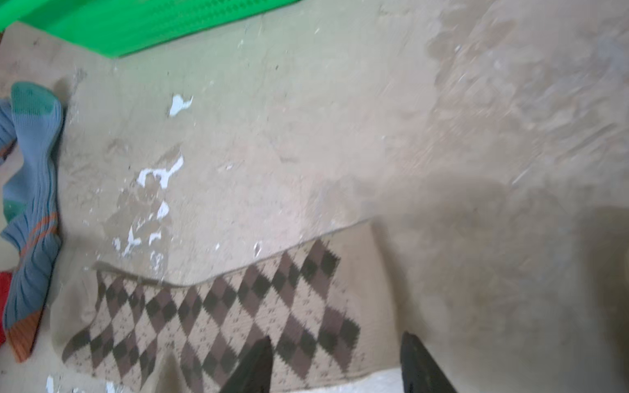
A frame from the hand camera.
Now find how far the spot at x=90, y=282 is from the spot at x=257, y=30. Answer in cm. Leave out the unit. 27
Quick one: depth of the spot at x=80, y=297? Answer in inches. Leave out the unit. 11
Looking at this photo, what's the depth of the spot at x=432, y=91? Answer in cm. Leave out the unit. 16
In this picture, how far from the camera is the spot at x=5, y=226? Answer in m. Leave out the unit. 0.37
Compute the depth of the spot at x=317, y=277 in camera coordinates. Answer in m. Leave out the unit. 0.17
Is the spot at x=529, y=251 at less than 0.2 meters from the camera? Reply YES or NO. YES
